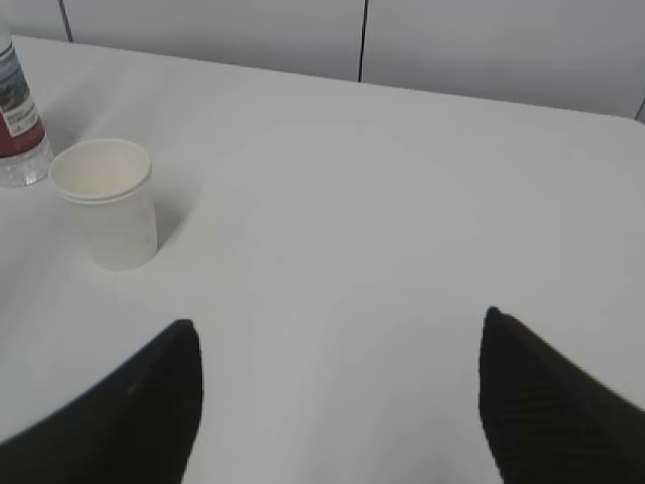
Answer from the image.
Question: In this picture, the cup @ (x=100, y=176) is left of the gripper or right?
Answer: left

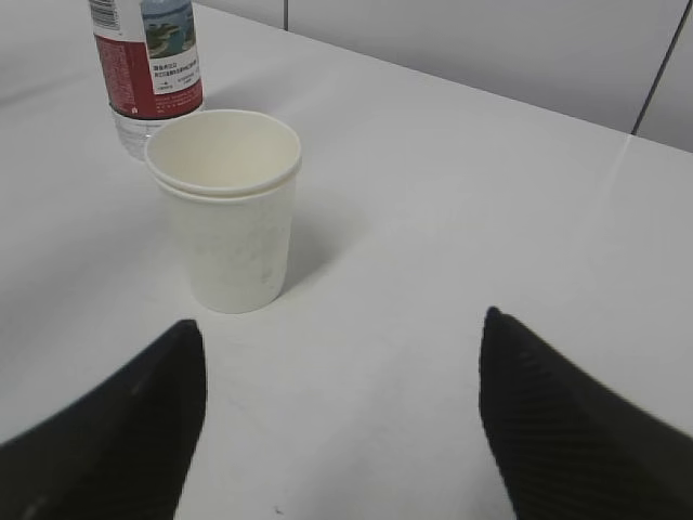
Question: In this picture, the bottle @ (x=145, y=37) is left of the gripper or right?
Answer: left

